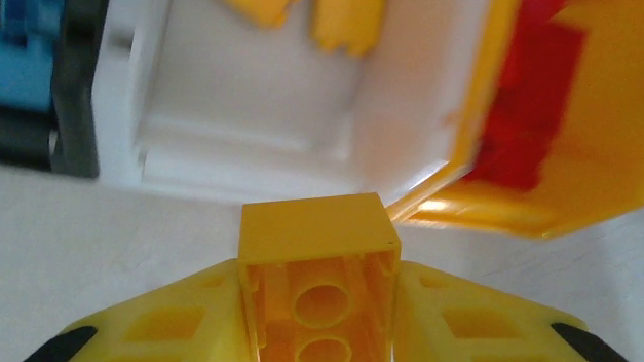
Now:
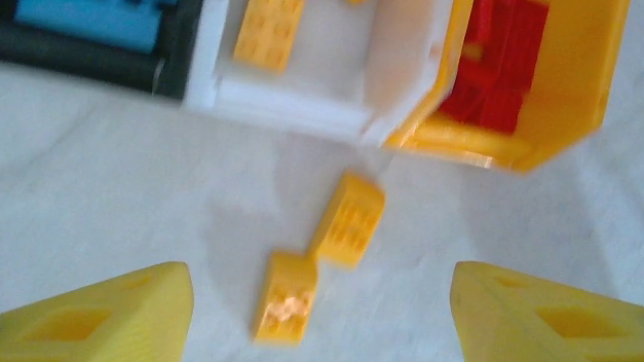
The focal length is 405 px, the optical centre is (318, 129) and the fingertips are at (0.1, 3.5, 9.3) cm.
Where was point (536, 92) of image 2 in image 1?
[567, 144]
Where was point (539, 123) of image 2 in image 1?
[569, 186]
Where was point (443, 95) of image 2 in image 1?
[457, 175]
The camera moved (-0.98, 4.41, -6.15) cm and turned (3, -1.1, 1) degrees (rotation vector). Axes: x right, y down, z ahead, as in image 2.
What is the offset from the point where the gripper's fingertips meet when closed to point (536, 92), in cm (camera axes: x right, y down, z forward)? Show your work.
Same point in image 1: (567, 144)
Lens distortion: small
Corrected for the turn = (567, 144) rotated by (-3, 1.1, -1) degrees = (579, 161)
Shift in y = 161 − 92 = 69 px
Pixels from centre = 161 − 129 = 32 px
Depth = (focal length × move down − pixels from centre × move ahead) ÷ shift = (405 × 4.41 − 32 × (-6.15)) ÷ 69 = (1786.05 − (-196.8)) ÷ 69 = 1982.85 ÷ 69 = 28.7 cm
Right of the camera ≈ 15.6 cm
Down from the camera ≈ -2.7 cm
Offset = (right, down, depth) − fingertips = (15.6, -2.7, 28.7) − (0.1, 3.5, 9.3) = (15.5, -6.2, 19.4) cm
Between the fingers? no
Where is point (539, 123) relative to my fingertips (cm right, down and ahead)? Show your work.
Same point in image 1: (569, 186)
Lens distortion: small
Corrected for the turn = (569, 186) rotated by (-3, 1.1, -1) degrees = (583, 204)
Shift in y = 204 − 123 = 81 px
Pixels from centre = 204 − 129 = 75 px
Depth = (focal length × move down − pixels from centre × move ahead) ÷ shift = (405 × 4.41 − 75 × (-6.15)) ÷ 81 = (1786.05 − (-461.25)) ÷ 81 = 2247.3 ÷ 81 = 27.7 cm
Right of the camera = (x − centre x) × depth ÷ focal length = (539 − 318) × 27.7 ÷ 405 = 15.1 cm
Down from the camera = (y − centre y) × depth ÷ focal length = (123 − 129) × 27.7 ÷ 405 = -0.4 cm
Offset = (right, down, depth) − fingertips = (15.1, -0.4, 27.7) − (0.1, 3.5, 9.3) = (15.0, -3.9, 18.4) cm
Between the fingers? no
